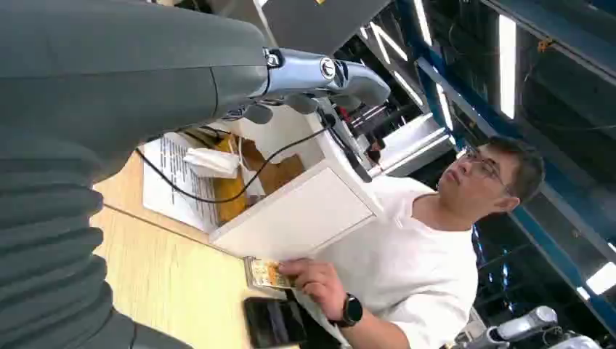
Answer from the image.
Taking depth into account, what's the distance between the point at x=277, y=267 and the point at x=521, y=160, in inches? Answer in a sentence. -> The segment joining the point at x=277, y=267 and the point at x=521, y=160 has a length of 21 in.
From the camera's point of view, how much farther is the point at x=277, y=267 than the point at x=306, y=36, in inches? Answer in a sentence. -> The point at x=277, y=267 sits deeper in the scene than the point at x=306, y=36, by 4 in.
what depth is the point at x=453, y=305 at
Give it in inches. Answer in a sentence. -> The point at x=453, y=305 appears at a camera distance of 25 in.
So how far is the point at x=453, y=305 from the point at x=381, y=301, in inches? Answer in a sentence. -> A string stretched from the point at x=453, y=305 to the point at x=381, y=301 would measure 6 in.
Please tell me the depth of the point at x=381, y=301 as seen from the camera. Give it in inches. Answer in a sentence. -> The z-distance from the camera to the point at x=381, y=301 is 27 in.
